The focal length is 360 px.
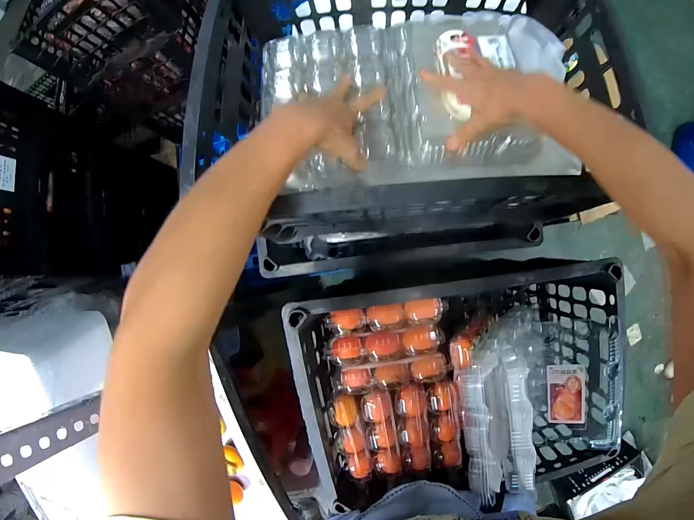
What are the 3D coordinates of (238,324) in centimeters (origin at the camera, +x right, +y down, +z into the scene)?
(-33.1, 19.0, 103.5)

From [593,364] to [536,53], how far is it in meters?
0.511

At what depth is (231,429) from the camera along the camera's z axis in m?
0.471

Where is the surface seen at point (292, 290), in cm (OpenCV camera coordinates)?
(-20.1, 10.9, 129.2)

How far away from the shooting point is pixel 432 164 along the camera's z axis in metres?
0.424

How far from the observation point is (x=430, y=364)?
1.574 ft

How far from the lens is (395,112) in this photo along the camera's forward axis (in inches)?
16.73

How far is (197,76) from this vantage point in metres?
0.303

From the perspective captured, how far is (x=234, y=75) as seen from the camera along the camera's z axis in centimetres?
38.0

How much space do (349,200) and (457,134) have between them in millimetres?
184

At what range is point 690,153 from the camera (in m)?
0.913

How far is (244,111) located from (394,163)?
20.7cm

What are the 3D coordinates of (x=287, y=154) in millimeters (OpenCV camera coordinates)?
(-47, -78, 257)

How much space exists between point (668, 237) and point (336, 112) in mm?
296

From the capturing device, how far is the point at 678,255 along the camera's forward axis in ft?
0.519

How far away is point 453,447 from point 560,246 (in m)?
1.170

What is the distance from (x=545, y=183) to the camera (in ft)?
0.873

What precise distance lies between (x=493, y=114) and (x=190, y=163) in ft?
0.983
